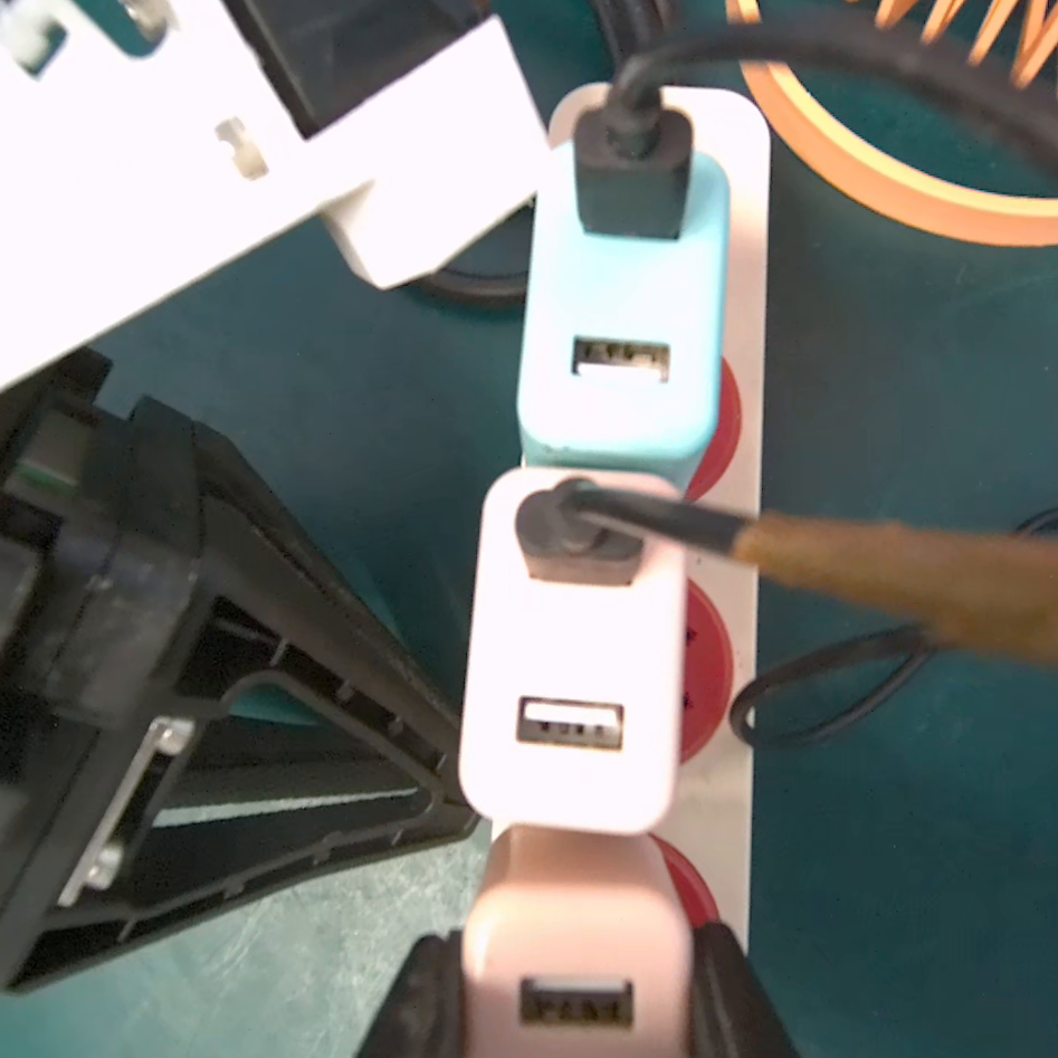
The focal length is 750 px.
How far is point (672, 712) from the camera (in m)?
0.09
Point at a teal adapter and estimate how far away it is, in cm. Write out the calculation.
Position in the image: (625, 310)
Edge pixels: (526, 309), (722, 324)
Size in the image = sqrt((722 - 526)^2 + (324 - 309)^2) = 197 px
Real size: about 2.5 cm
Distance from the camera = focal length * real size / size in the image = 750 * 2.5 / 197 = 9.5 cm
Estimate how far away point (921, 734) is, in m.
0.16
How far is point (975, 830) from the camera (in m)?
0.16
